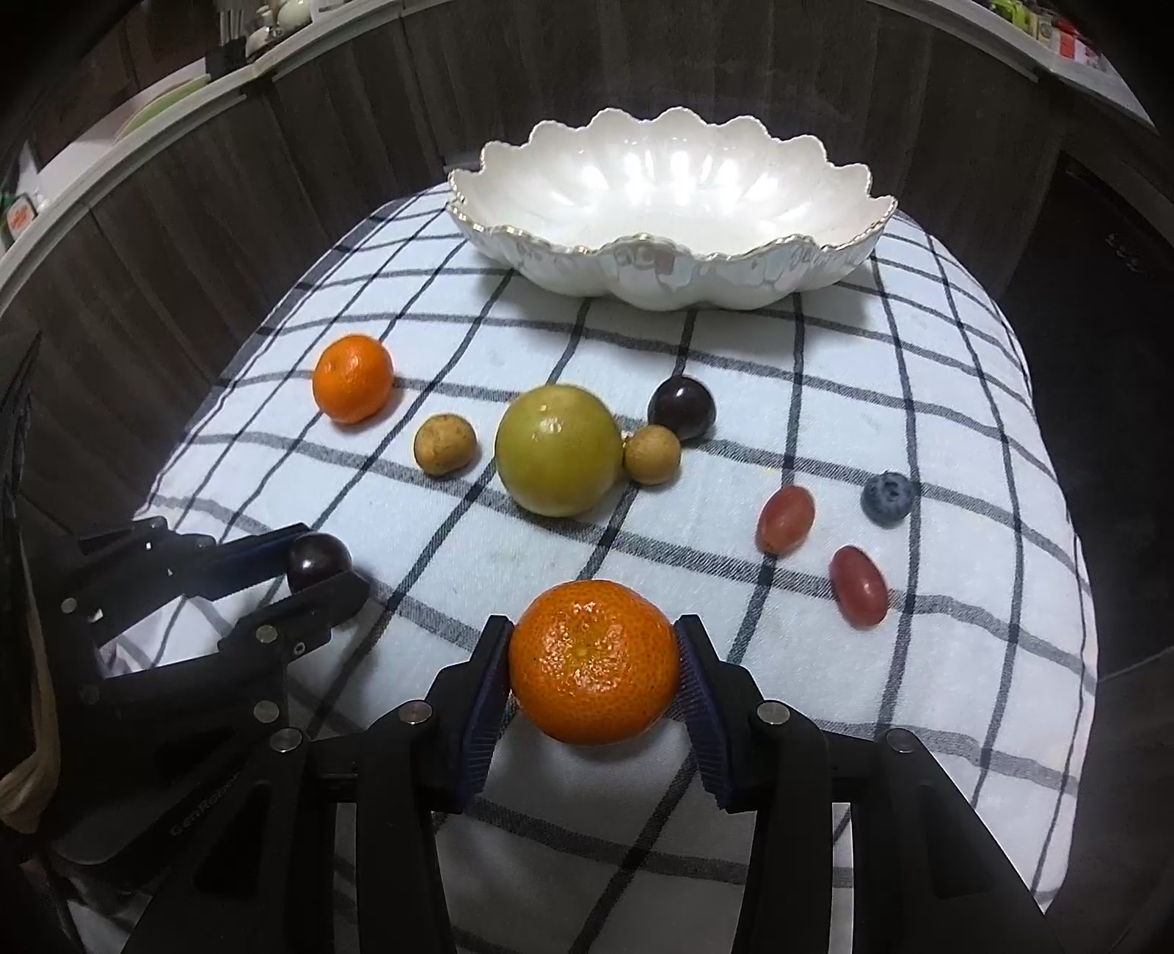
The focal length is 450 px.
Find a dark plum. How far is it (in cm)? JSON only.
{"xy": [683, 407], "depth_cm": 17.1}
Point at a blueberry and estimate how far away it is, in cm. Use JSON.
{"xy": [888, 499], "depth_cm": 14.8}
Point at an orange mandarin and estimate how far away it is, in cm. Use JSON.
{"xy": [593, 672], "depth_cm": 9.3}
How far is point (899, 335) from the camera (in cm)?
20.8
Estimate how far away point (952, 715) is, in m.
0.111
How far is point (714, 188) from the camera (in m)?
0.293
